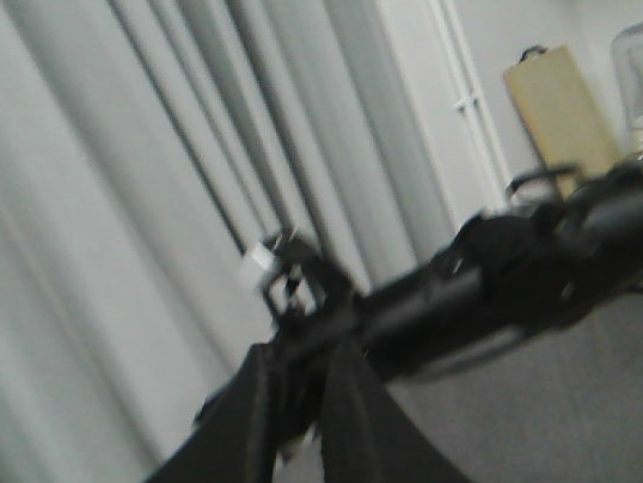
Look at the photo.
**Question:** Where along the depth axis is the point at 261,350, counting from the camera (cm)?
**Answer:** 10.7 cm

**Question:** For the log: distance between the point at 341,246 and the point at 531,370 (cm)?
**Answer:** 30.7 cm

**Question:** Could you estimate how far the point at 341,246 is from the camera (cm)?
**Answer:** 87.6 cm

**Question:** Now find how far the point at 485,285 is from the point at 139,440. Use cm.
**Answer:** 50.1 cm

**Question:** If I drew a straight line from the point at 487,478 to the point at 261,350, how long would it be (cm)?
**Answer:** 61.5 cm

